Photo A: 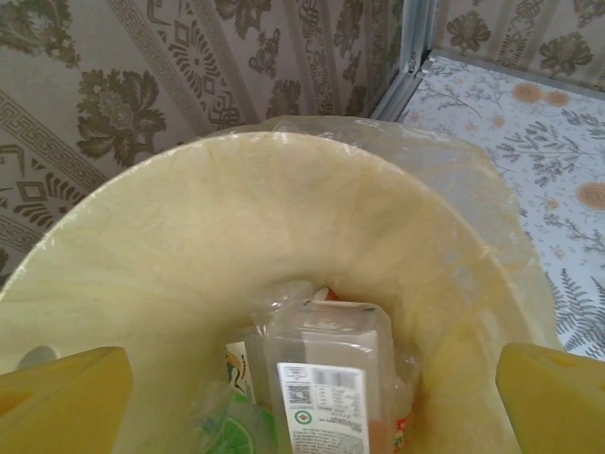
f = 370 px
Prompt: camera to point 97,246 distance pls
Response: Estimated at 21.9 centimetres.

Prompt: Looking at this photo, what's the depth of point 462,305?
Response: It's 18.5 centimetres away.

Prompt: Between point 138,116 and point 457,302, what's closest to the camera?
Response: Point 457,302 is in front.

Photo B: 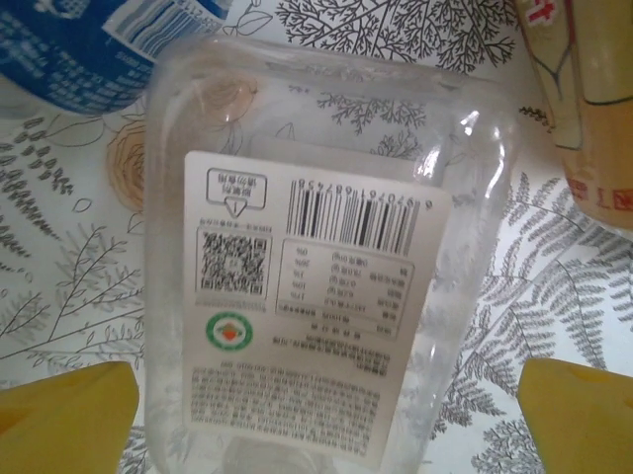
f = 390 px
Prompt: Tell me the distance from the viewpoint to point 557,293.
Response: I'd say 14.2 centimetres.

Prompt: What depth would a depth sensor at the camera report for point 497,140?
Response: I'd say 12.8 centimetres.

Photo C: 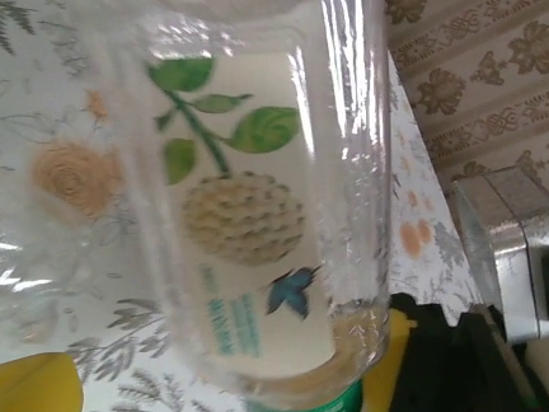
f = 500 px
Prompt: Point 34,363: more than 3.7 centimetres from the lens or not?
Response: yes

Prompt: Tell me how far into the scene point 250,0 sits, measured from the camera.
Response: 8.3 centimetres.

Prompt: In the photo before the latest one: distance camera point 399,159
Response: 13.3 centimetres from the camera.

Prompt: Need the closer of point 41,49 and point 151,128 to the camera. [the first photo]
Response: Should be point 41,49.

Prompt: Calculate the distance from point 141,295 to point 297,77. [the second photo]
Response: I'd say 11.0 centimetres.

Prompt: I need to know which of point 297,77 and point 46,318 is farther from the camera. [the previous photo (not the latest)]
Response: Point 46,318 is more distant.

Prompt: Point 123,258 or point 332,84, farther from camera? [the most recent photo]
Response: Point 123,258 sits farther back.

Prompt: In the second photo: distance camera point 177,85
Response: Around 13.3 centimetres.

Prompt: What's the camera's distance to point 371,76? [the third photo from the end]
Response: Estimated at 56.8 centimetres.

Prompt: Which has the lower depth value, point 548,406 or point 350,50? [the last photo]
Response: Pretty sure it's point 350,50.

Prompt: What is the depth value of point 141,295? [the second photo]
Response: Its depth is about 16.3 centimetres.

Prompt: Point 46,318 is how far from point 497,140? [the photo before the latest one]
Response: approx 20.0 centimetres

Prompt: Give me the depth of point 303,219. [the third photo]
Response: Approximately 10.1 centimetres.

